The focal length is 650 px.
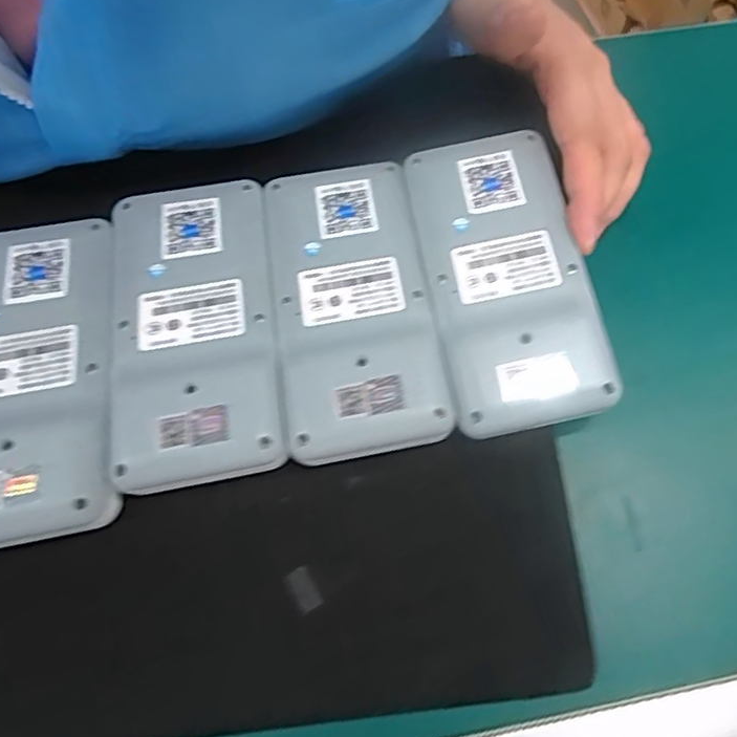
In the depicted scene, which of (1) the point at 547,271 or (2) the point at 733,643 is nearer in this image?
(1) the point at 547,271

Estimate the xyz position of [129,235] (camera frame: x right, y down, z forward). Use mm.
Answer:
(-98, -57, 273)

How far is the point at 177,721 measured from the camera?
0.240 meters

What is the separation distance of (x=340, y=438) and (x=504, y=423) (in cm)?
6.0

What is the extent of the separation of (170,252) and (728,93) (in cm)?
51.6

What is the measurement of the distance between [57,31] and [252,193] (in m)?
0.098

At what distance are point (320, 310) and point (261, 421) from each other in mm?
48

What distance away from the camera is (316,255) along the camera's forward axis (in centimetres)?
26.5

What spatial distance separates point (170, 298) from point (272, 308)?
40 mm

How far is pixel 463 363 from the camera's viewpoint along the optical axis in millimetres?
245

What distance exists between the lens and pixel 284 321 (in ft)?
0.847

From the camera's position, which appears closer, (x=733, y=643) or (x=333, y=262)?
(x=333, y=262)

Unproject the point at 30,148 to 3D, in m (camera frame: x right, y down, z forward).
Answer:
(-0.130, -0.088, 0.255)

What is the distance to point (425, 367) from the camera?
0.800 ft

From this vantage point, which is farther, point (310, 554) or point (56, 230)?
point (56, 230)

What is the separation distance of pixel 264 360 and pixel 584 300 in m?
0.125

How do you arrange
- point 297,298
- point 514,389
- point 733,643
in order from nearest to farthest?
point 514,389
point 297,298
point 733,643

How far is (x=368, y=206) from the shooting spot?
10.58 inches

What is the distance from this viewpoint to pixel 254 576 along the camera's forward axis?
0.247 metres

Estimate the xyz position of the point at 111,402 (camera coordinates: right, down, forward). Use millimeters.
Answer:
(-92, 10, 251)

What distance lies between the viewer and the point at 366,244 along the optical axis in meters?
0.264

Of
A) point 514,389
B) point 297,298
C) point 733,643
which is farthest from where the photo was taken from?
point 733,643

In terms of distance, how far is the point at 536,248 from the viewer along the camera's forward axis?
0.249 metres
